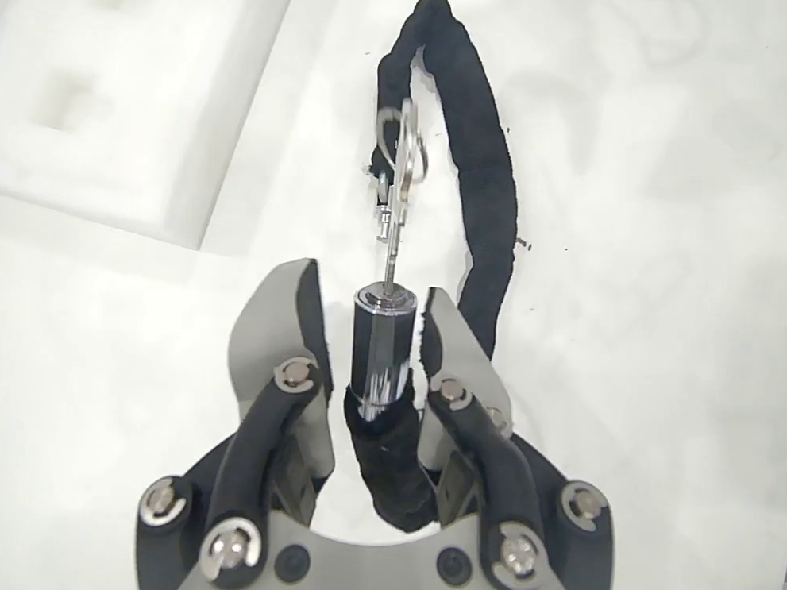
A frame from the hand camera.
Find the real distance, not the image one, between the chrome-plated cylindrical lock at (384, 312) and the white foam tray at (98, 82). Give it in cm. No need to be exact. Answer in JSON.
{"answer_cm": 27}
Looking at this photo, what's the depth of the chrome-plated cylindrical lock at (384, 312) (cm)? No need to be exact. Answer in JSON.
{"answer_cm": 9}
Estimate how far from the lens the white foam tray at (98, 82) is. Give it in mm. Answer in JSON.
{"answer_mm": 235}
